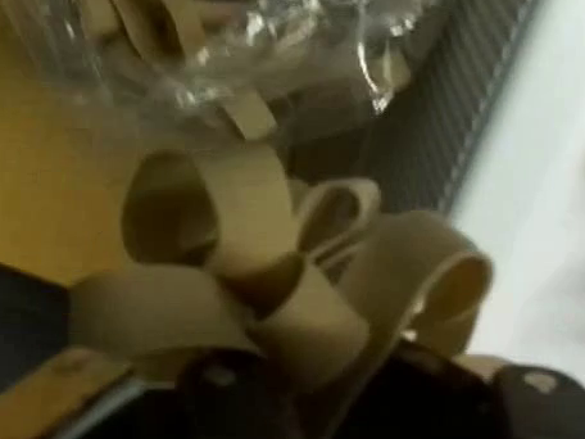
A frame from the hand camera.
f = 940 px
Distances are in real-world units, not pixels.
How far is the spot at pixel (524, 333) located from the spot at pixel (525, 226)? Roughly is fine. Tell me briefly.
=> Just about 2 in.
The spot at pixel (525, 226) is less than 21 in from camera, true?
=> Yes
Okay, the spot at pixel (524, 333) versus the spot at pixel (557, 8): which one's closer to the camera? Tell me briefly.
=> The spot at pixel (557, 8).
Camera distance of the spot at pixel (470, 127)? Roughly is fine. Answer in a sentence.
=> The camera is 12 in from the spot at pixel (470, 127).
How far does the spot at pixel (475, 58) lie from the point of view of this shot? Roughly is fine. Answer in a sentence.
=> That's 12 in.
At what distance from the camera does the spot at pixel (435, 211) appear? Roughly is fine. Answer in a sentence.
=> Its depth is about 13 in.
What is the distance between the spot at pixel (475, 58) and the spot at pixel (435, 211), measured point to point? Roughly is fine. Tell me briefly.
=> Around 2 in.
